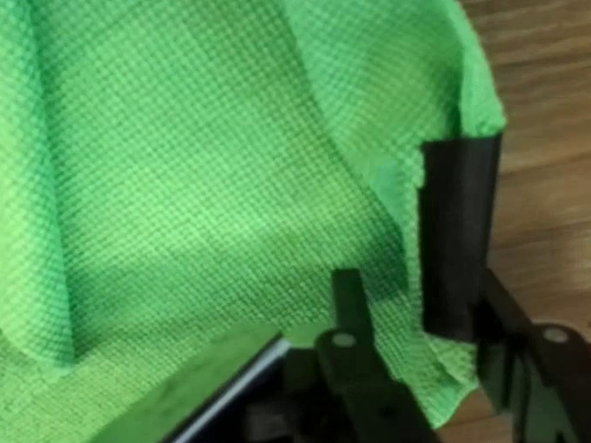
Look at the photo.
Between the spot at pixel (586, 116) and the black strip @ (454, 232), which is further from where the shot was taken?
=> The spot at pixel (586, 116) lies farther out.
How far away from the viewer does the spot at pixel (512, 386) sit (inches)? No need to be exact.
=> About 5 in from the camera.
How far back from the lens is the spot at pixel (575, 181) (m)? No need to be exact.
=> It's roughly 0.17 m from the lens.
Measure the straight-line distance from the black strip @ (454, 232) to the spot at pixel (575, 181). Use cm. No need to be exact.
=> Somewhere around 6 cm.
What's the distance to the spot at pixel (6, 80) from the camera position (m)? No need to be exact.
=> Close to 0.13 m.
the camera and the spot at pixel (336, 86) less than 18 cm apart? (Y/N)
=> Y
